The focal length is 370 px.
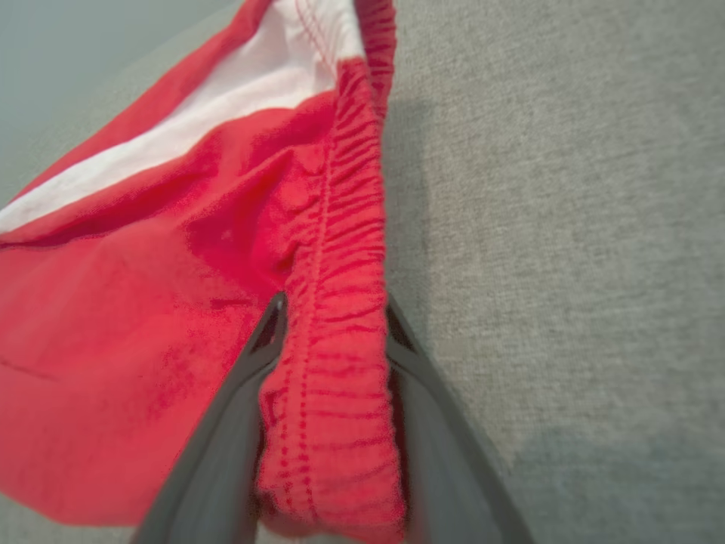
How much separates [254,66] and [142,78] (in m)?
0.15

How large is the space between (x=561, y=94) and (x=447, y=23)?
0.06m

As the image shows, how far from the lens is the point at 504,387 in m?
0.09

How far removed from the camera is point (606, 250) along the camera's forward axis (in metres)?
0.09

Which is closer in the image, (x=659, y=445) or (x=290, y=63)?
(x=659, y=445)

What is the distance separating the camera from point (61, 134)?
0.916ft

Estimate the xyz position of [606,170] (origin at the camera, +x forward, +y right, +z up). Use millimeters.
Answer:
(95, 58, 24)

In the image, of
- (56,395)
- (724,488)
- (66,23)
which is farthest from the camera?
(66,23)

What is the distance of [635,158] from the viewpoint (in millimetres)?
94

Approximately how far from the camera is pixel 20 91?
533 millimetres

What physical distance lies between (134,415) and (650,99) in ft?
0.58

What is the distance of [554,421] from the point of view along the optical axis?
0.08 m

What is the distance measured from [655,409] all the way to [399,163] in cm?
8.5

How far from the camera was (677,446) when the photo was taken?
0.07 meters

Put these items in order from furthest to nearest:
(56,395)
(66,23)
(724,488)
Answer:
(66,23)
(56,395)
(724,488)

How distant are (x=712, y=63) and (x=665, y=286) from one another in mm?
61

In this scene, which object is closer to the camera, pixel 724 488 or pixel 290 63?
pixel 724 488

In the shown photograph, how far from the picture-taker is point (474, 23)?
13.1cm

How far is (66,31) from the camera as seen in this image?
0.46m

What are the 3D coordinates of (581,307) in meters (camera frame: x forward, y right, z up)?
(0.086, 0.047, -0.008)

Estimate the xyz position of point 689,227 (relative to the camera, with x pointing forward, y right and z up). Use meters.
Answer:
(0.085, 0.069, 0.009)

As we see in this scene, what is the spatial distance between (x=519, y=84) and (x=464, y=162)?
29mm
